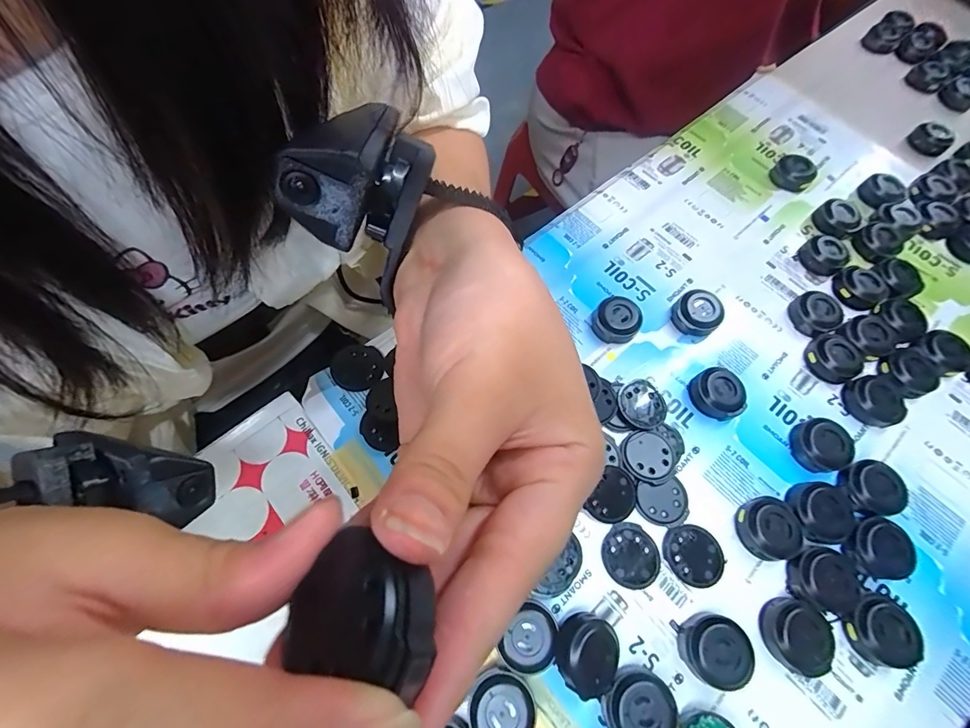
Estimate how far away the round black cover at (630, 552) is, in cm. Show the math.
Edges: (630, 523), (630, 589)
Real size ≈ 3.4 cm
Size in pixels = 589 - 523 = 66 px
Focal length ≈ 430 px
Depth = focal length * real size / size in pixels = 430 * 3.4 / 66 = 22.2 cm
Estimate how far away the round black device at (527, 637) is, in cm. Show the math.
Edges: (548, 611), (511, 668)
Real size ≈ 3.2 cm
Size in pixels = sqrt((548 - 511)^2 + (668 - 611)^2) = 68 px
Depth = focal length * real size / size in pixels = 430 * 3.2 / 68 = 20.2 cm
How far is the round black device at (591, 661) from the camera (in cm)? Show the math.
Edges: (585, 612), (585, 700)
Real size ≈ 4.0 cm
Size in pixels = 700 - 612 = 88 px
Depth = focal length * real size / size in pixels = 430 * 4.0 / 88 = 19.5 cm
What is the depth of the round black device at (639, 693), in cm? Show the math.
Edges: (601, 701), (675, 701)
Real size ≈ 3.3 cm
Size in pixels = 675 - 601 = 74 px
Depth = focal length * real size / size in pixels = 430 * 3.3 / 74 = 19.2 cm
